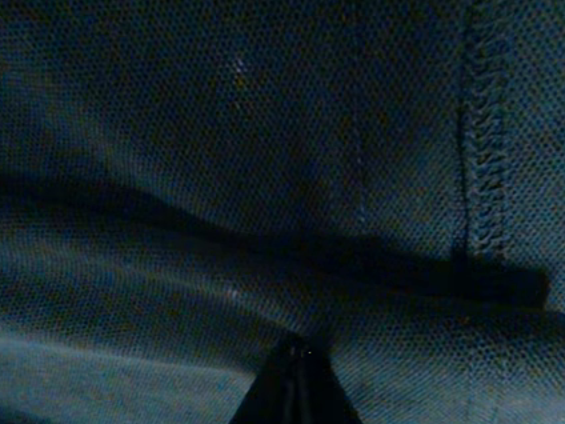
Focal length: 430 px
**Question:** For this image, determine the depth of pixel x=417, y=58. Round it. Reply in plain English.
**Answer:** 0.06 m.

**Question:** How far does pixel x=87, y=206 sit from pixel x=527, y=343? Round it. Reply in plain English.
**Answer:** ~0.09 m

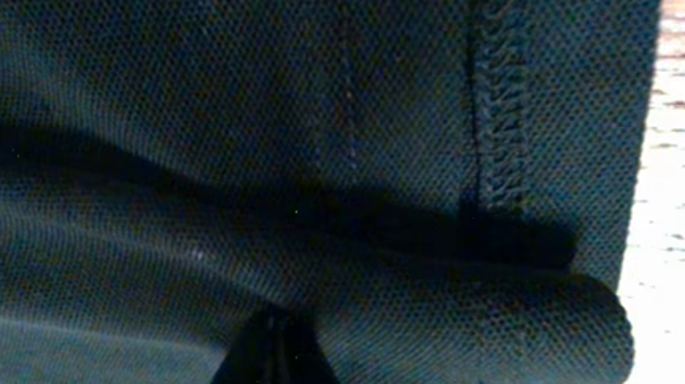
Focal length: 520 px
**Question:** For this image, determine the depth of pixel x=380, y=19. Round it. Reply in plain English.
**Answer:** 0.07 m.

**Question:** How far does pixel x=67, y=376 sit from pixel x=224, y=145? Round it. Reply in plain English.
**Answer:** ~0.08 m

